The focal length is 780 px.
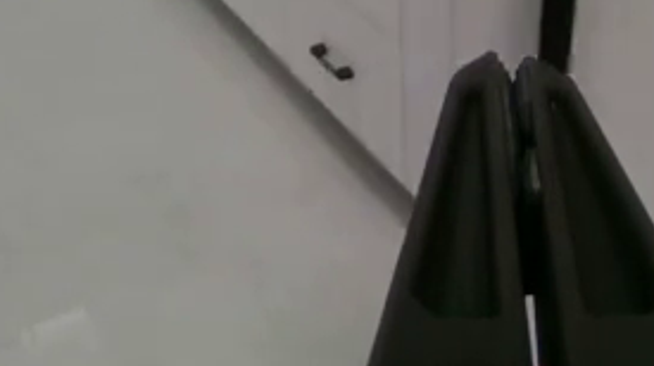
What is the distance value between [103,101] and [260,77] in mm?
276

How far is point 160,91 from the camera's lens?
1.46 m

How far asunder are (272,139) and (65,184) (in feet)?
1.03

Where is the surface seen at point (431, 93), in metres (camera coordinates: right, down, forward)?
(0.130, -0.108, 0.942)

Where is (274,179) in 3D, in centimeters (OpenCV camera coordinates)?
(-7.3, -0.7, 121.3)

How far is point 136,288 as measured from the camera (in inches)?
42.17

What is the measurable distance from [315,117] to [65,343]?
51.8cm

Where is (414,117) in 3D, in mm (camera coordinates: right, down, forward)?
(117, -85, 1008)

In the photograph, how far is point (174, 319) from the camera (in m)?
1.02

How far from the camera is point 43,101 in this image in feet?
4.88

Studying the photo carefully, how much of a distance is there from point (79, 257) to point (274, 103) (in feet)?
1.38

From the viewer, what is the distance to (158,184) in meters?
1.24

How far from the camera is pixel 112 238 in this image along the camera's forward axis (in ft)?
3.79

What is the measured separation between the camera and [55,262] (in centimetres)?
113.0

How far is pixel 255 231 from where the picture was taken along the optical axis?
3.697ft

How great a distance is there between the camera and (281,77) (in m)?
1.45
